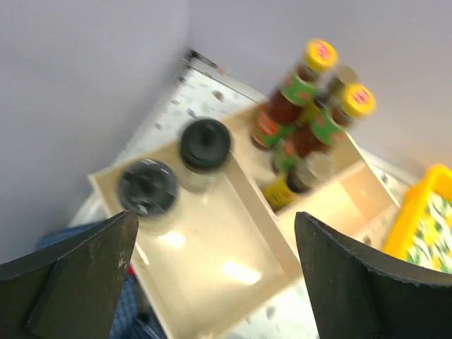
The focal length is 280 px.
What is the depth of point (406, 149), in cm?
46.1
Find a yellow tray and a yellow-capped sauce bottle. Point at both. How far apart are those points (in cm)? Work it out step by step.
Yellow tray: pixel (436, 181), depth ≈ 44.0 cm
Yellow-capped sauce bottle: pixel (297, 91), depth ≈ 30.9 cm
Gap across the image ≈ 27.9 cm
Depth gap = 44.0 − 30.9 = 13.1 cm
Distance = √(gap across the image² + depth gap²) = √(27.9² + 13.1²) = 30.8 cm
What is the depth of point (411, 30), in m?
0.309
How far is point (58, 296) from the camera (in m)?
0.079
